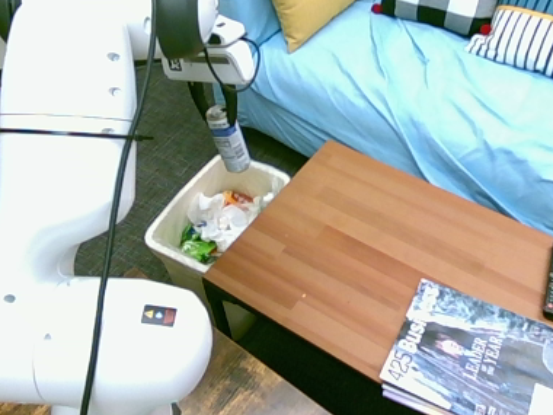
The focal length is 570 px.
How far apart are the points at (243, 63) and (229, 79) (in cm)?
4.7
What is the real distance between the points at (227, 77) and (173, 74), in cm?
13.4
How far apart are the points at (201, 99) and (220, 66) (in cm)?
11.0
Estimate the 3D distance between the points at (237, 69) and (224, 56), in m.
0.036
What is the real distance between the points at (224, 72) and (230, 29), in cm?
8.0
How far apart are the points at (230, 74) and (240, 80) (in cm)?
2.3
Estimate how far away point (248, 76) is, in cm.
105.3
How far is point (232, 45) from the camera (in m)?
1.028
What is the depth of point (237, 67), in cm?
103.5
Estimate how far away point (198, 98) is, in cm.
114.2
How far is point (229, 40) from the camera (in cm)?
101.0
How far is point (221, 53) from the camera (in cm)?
103.2
